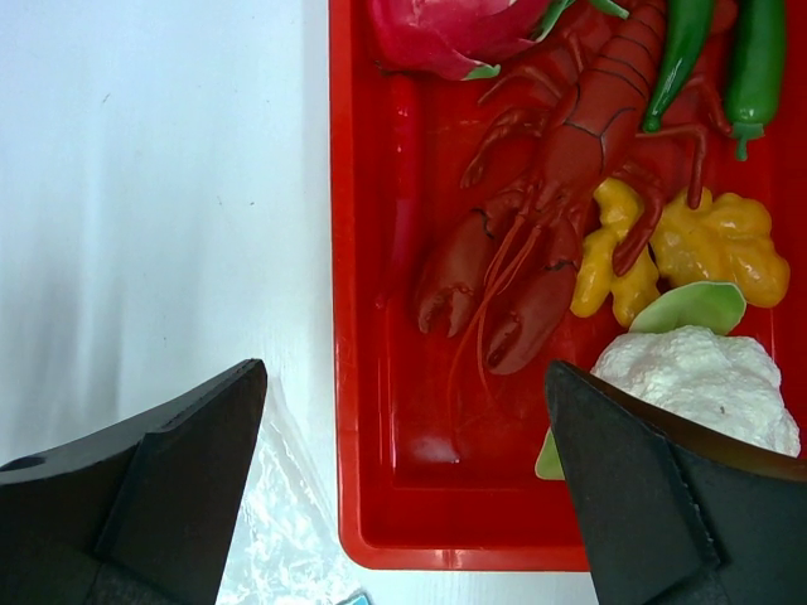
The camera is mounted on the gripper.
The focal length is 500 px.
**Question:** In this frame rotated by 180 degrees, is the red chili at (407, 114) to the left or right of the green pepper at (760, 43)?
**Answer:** right

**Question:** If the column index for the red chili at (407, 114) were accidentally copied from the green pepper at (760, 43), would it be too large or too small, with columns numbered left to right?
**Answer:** too large

